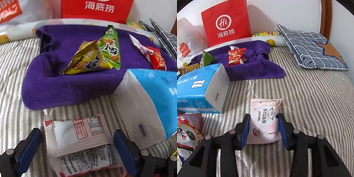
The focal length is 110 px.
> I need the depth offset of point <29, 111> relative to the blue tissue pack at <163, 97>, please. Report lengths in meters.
0.027 m
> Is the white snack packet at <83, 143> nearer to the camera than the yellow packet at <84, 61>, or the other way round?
the white snack packet
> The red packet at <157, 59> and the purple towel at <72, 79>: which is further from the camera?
the red packet
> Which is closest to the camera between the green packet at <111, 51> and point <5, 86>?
point <5, 86>
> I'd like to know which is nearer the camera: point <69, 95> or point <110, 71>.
point <69, 95>
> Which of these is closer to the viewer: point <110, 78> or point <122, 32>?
point <110, 78>
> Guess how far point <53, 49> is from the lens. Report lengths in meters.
0.207 m
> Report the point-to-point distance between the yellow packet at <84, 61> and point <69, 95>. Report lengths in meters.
0.053 m
